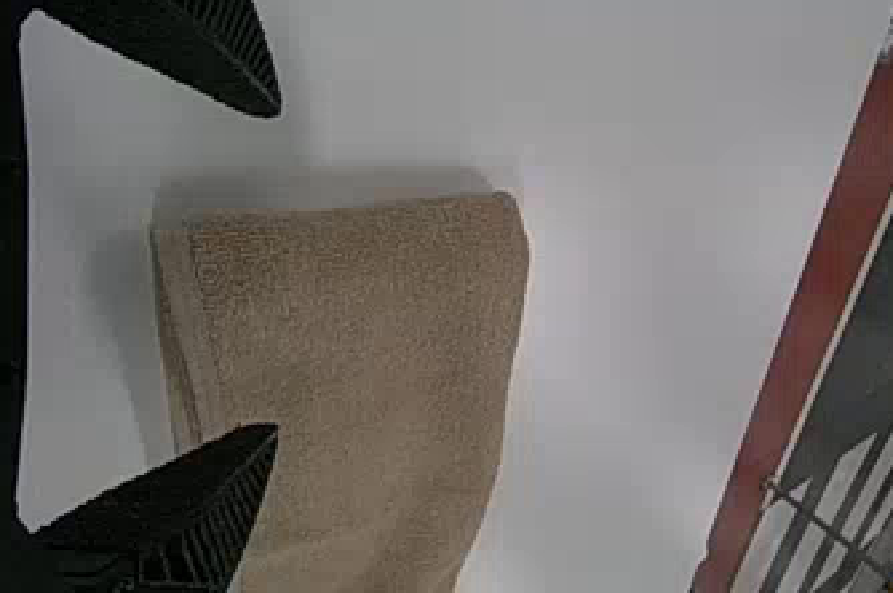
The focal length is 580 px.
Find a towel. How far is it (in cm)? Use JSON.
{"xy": [340, 311], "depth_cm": 25.5}
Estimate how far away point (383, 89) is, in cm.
24.7
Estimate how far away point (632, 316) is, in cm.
42.5
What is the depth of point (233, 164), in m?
0.225
